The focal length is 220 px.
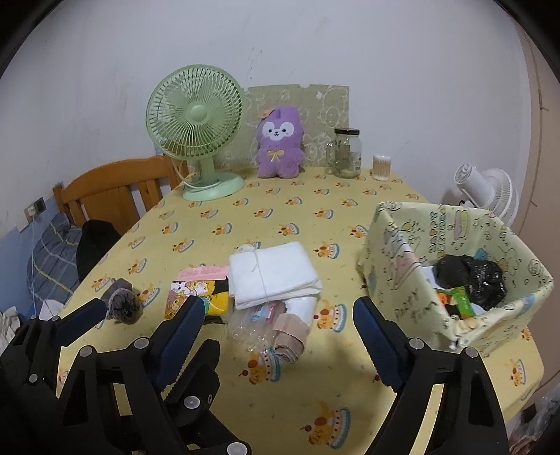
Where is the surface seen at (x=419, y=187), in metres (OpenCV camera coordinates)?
(0.539, -0.203, 0.676)

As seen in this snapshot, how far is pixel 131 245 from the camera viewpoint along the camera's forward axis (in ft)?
1.136

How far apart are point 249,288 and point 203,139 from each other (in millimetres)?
347

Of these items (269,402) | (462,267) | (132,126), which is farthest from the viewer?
(132,126)

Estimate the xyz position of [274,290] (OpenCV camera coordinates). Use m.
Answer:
(-0.004, 0.046, 0.197)

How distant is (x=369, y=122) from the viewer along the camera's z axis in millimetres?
576

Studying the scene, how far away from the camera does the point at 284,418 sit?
12.8cm

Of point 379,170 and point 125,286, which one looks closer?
point 125,286

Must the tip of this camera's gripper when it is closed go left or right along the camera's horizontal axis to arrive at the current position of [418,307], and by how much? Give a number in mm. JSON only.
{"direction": "right", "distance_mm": 87}

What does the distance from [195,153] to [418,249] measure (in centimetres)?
45.0

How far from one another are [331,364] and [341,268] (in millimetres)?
135

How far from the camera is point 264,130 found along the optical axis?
0.559m

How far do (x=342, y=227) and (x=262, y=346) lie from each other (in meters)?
0.243

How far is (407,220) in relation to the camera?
20.5 cm

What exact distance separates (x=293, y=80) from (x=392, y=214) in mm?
565

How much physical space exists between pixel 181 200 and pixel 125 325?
379 millimetres

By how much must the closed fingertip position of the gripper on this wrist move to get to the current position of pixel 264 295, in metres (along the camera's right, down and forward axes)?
(-0.014, 0.014, 0.067)

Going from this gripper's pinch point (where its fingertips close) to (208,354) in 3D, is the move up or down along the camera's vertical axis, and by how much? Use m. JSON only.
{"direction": "down", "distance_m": 0.022}

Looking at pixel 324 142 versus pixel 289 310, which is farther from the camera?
pixel 324 142

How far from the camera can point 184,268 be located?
293mm

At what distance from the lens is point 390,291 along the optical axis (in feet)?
0.515

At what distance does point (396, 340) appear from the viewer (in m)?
0.072

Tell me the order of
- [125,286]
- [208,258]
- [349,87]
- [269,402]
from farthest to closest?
[349,87]
[208,258]
[125,286]
[269,402]

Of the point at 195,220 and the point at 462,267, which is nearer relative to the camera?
the point at 462,267

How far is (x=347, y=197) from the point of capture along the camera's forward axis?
463 mm

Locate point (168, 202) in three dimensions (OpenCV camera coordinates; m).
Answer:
(-0.291, -0.102, 0.512)

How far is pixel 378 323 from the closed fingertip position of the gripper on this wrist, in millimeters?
63
